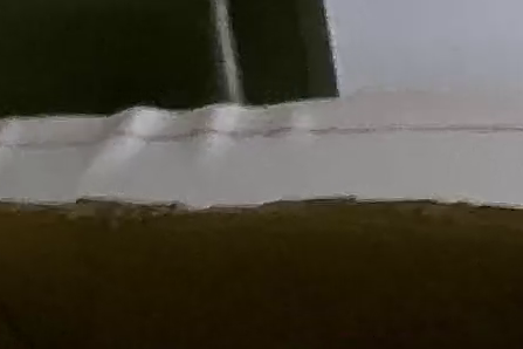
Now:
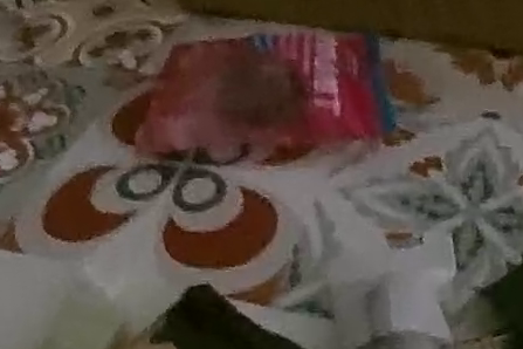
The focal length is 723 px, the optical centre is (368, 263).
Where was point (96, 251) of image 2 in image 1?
out of view
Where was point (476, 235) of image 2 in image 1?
out of view
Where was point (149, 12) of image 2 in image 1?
out of view
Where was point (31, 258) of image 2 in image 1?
out of view
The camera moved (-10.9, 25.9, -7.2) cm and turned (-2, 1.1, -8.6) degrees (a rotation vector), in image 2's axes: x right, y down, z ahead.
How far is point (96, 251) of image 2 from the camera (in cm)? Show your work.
Match in image 1: out of view, so can't triangulate
Estimated depth: about 19.6 cm
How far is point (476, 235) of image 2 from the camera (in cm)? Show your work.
Match in image 1: out of view, so can't triangulate
Estimated depth: about 20.2 cm
